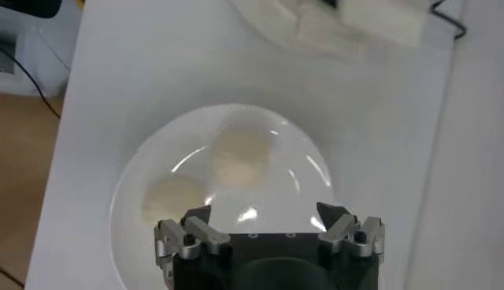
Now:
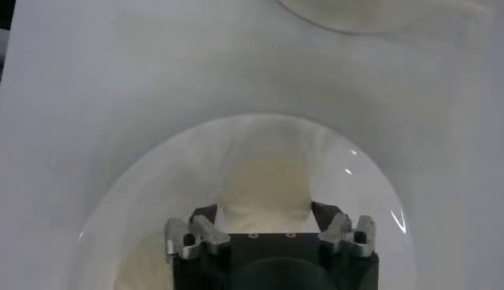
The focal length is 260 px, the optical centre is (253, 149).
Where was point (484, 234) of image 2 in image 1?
[389, 195]
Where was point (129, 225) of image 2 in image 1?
[150, 171]
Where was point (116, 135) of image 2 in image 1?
[143, 112]
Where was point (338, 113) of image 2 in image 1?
[292, 106]
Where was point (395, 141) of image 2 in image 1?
[331, 128]
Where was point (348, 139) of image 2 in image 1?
[298, 124]
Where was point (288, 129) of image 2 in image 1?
[257, 115]
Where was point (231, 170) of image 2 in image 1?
[218, 139]
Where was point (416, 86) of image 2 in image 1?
[349, 90]
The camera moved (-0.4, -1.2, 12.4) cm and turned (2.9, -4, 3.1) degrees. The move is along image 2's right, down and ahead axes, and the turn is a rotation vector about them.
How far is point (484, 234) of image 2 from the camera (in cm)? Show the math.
Match in image 1: (389, 195)
Lens distortion: small
With the camera's turn undone = (389, 195) rotated by (-2.9, 4, -3.1) degrees = (417, 203)
Disparity in x = 417 - 484 = -67 px
Pixels from centre = 417 - 253 = 164 px
Depth = (focal length · move right - pixels from centre · move ahead) / disparity = (260 · (-0.4) - 164 · 12.4) / (-67) = (-104 - 2033.6) / (-67) = -2137.6 / (-67) = 31.9 cm
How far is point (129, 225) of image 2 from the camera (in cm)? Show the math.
Match in image 1: (150, 171)
Lens distortion: small
With the camera's turn undone = (150, 171) rotated by (-2.9, 4, -3.1) degrees = (172, 189)
Disparity in x = 172 - 129 = 43 px
Pixels from centre = 172 - 253 = -81 px
Depth = (focal length · move right - pixels from centre · move ahead) / disparity = (260 · (-0.4) - (-81) · 12.4) / 43 = (-104 - (-1004.4)) / 43 = 900.4 / 43 = 20.9 cm
